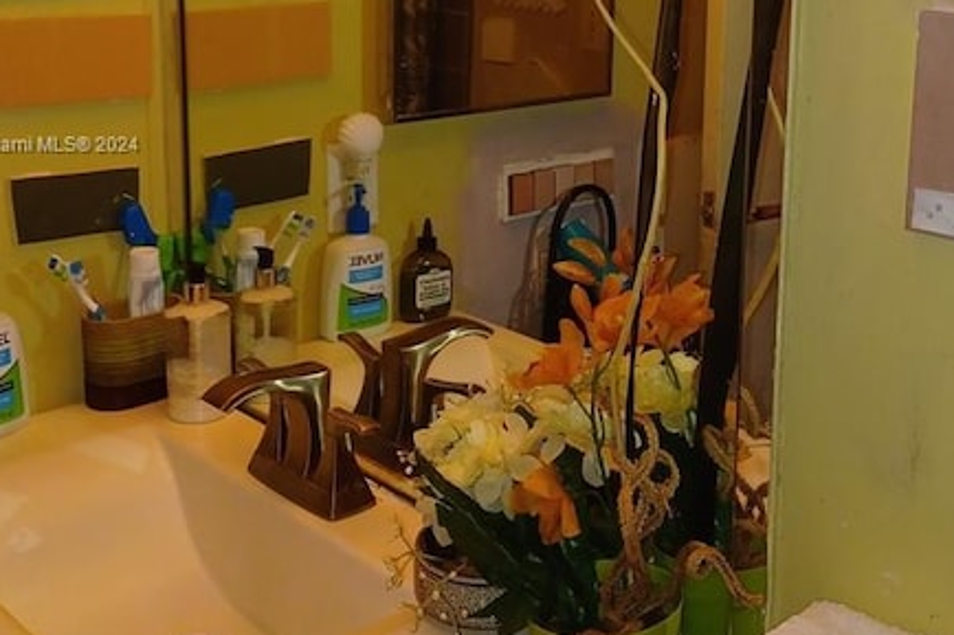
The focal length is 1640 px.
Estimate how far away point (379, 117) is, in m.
1.68
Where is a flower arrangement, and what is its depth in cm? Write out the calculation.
Location: (574, 453)
Edge pixels: (513, 629), (649, 260)
Apparent span = sqrt((649 - 513)^2 + (629 - 260)^2) = 393 px
Real span ≈ 29.0 cm
Depth = focal length * real span / apparent span = 1640 * 29.0 / 393 = 121.0 cm
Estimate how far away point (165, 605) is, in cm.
156.4
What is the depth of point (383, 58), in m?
1.66
